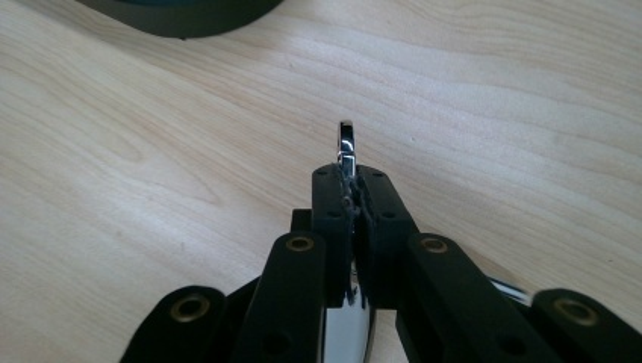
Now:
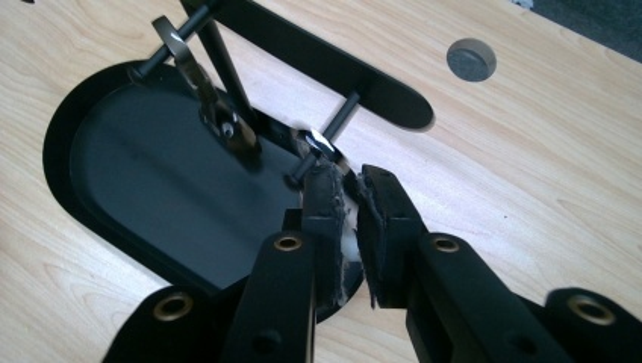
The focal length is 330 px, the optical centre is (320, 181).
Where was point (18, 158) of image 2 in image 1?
out of view
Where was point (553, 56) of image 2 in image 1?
out of view
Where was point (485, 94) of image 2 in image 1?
out of view
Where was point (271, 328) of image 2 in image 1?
on the gripper
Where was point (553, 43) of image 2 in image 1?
out of view
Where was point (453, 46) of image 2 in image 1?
out of view
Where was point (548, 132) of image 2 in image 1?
out of view
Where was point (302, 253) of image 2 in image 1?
on the gripper
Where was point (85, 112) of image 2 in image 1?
out of view
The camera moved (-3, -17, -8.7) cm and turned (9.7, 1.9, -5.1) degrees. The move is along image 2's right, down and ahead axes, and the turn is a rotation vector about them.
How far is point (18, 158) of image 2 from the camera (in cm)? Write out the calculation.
In image 1: out of view, so can't triangulate
Depth by eye ~ 30.2 cm
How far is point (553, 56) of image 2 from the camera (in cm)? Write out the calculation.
In image 1: out of view, so can't triangulate
Depth by eye ~ 33.0 cm
